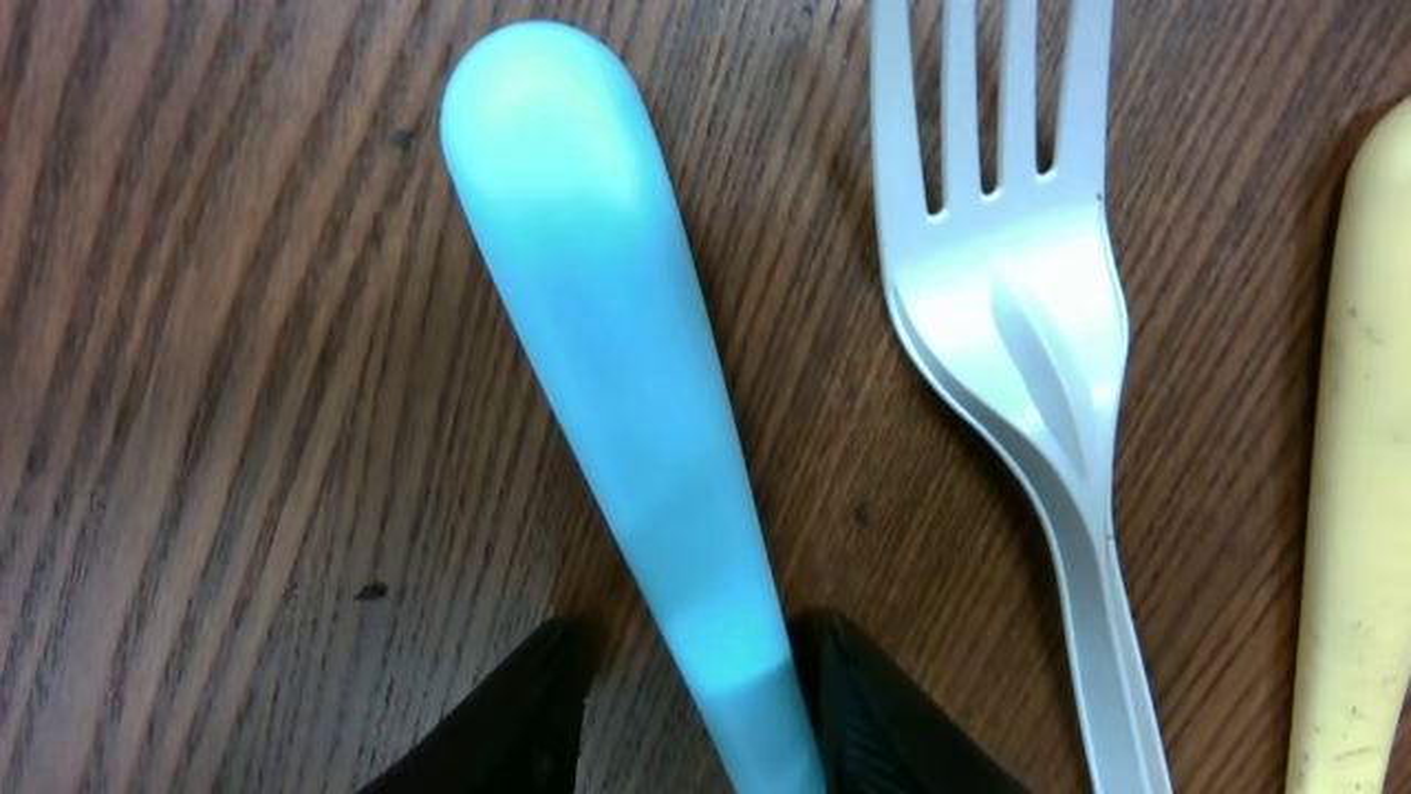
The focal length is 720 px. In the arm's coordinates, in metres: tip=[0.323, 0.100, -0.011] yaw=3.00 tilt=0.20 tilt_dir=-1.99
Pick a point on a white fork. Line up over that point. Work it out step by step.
White fork: pixel (1006, 305)
Going straight down, the gripper lands at: (699, 652)
Gap right in the picture ≈ 0.037 m
Gap up in the picture ≈ 0.046 m
Picture right, in the arm's axes = (cos(yaw), sin(yaw)) = (cos(3.00), sin(3.00)) = (-0.990, 0.141)
Picture up, in the arm's axes = (-sin(yaw), cos(yaw)) = (-0.141, -0.990)
Move = gap right × picture right + gap up × picture up = 0.037 × (-0.990, 0.141) + 0.046 × (-0.141, -0.990) = (-0.043, -0.040) m
Target = tip + move = (0.323, 0.100) + (-0.043, -0.040) = (0.280, 0.060) m
Distance to move = √((-0.043)² + (-0.040)²) = 0.059 m
Lined up before the move (within 0.02 m)? 0.059 ≥ 0.02, so no
